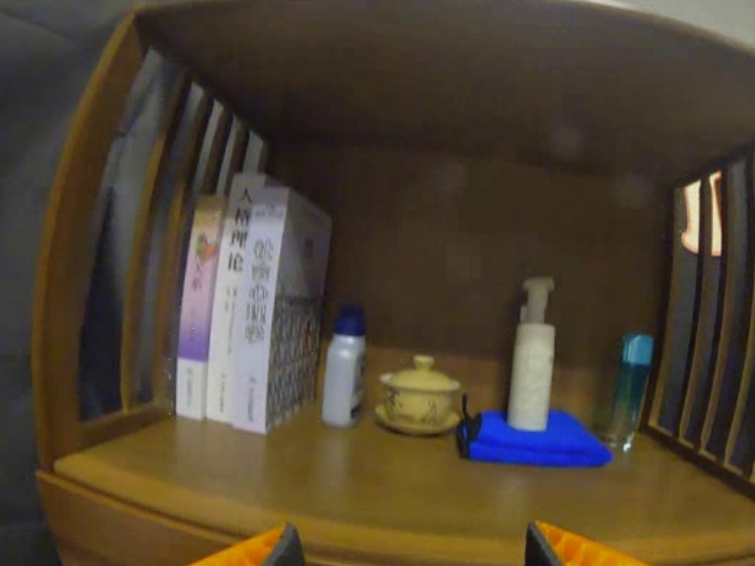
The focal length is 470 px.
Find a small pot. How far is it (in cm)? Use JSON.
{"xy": [422, 390], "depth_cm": 44.1}
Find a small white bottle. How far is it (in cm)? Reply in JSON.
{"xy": [351, 332], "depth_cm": 44.9}
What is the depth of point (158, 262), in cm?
35.9
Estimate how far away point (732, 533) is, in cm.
24.5
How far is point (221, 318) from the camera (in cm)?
39.7
